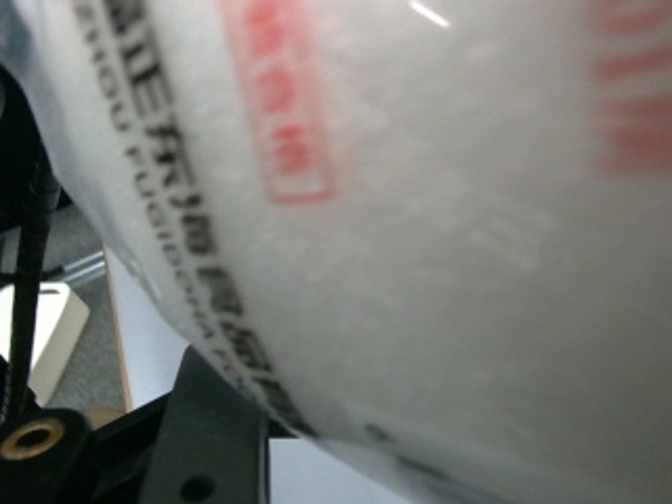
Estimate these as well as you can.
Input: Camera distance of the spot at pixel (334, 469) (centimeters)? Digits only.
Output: 15.7
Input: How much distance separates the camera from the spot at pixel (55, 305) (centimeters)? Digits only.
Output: 105.6
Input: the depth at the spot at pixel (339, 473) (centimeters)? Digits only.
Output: 15.5
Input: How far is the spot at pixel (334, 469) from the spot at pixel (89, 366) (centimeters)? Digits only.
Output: 108.3
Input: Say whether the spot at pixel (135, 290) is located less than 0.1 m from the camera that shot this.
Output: No.
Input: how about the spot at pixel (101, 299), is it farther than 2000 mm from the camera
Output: No.
